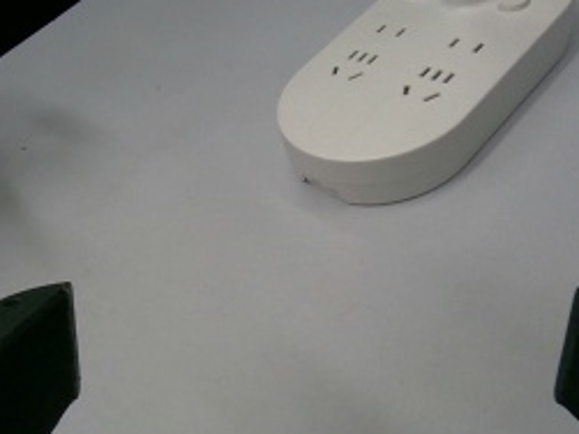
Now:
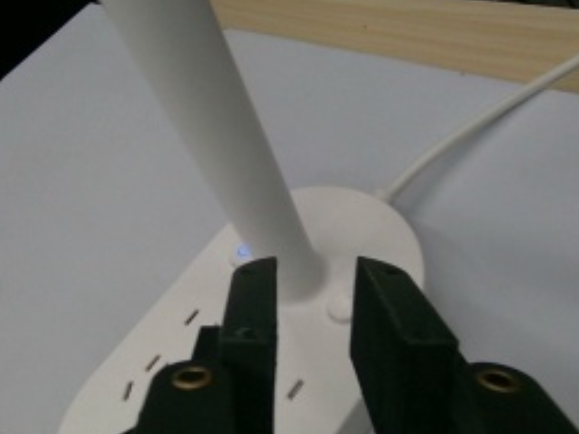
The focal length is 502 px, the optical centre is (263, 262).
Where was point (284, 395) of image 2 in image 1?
[470, 51]
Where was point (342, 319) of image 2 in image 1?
[516, 6]
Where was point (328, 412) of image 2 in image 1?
[508, 53]
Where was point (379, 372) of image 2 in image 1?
on the gripper
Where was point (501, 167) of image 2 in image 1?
out of view
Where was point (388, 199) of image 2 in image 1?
out of view
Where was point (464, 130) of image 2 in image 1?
out of view
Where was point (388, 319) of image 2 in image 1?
on the gripper
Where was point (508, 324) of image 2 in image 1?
out of view
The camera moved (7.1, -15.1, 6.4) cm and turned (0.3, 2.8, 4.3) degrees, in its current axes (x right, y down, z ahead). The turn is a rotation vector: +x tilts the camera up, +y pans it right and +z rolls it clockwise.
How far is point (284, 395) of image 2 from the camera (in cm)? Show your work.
Match in image 1: (470, 51)
Lens distortion: small
Corrected for the turn = (470, 51) rotated by (-0.3, -2.8, -4.3) degrees = (426, 44)
Parallax in y = 44 − 395 = -351 px
Pixels from centre = 44 − 262 = -218 px
Depth = (focal length × move down − pixels from centre × move ahead) ÷ parallax = (502 × (-15.1) − (-218) × 6.4) ÷ (-351) = (-7580.2 − (-1395.2)) ÷ (-351) = -6185 ÷ (-351) = 17.6 cm
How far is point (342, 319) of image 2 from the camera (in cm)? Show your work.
Match in image 1: (516, 6)
Lens distortion: small
Corrected for the turn = (516, 6) rotated by (-0.3, -2.8, -4.3) degrees = (466, -2)
Parallax in y = -2 − 319 = -321 px
Pixels from centre = -2 − 262 = -264 px
Depth = (focal length × move down − pixels from centre × move ahead) ÷ parallax = (502 × (-15.1) − (-264) × 6.4) ÷ (-321) = (-7580.2 − (-1689.6)) ÷ (-321) = -5890.6 ÷ (-321) = 18.4 cm
